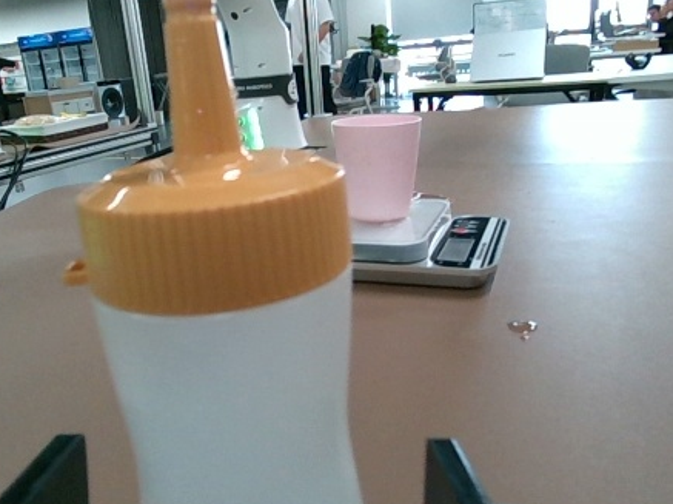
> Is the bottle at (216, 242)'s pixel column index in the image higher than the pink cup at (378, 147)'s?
No.
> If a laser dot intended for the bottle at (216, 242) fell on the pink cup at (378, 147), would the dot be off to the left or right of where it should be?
Right.
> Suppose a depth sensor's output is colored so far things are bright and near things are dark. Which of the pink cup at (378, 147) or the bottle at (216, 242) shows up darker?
The bottle.
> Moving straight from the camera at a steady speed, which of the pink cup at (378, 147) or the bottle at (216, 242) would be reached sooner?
The bottle.
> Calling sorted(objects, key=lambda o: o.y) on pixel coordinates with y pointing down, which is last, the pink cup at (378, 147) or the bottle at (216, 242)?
The bottle.
